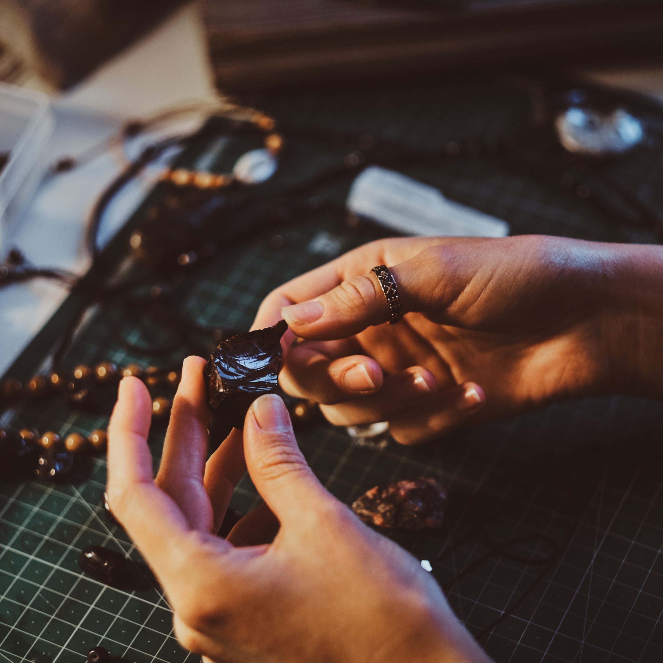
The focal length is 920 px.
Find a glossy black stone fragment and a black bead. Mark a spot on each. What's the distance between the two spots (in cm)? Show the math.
Glossy black stone fragment: pixel (244, 372), depth ≈ 31.2 cm
Black bead: pixel (103, 564), depth ≈ 33.1 cm
Gap in the image plane ≈ 8.8 cm
Depth gap = 33.1 - 31.2 = 1.9 cm
Total distance = sqrt(gap in the image plane^2 + depth gap^2) = sqrt(8.8^2 + 1.9^2) = 9.0 cm
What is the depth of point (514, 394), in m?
0.369
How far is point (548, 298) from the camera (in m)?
0.349
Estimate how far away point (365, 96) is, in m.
0.493
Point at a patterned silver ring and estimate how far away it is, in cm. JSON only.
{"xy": [389, 292], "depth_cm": 32.6}
